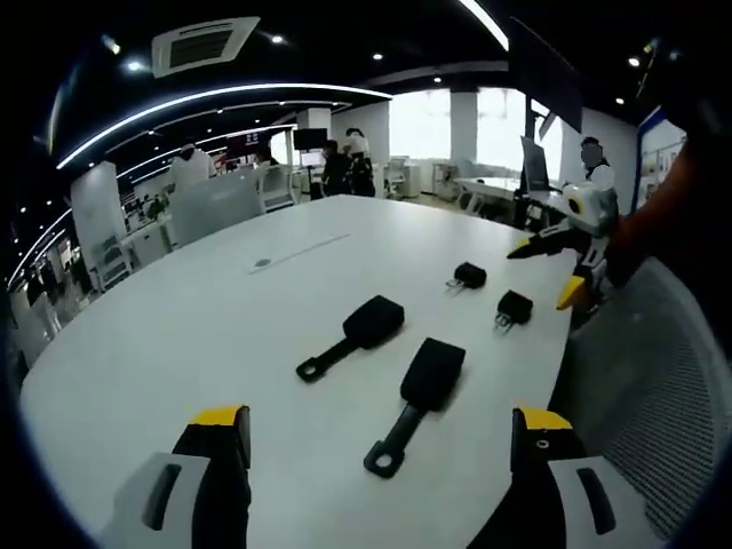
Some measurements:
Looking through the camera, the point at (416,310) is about 14.2 inches away.
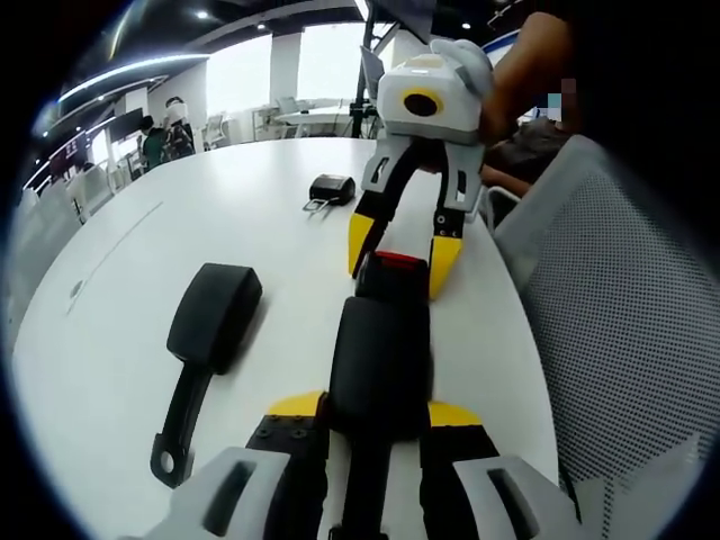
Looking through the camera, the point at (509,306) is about 7.1 inches away.
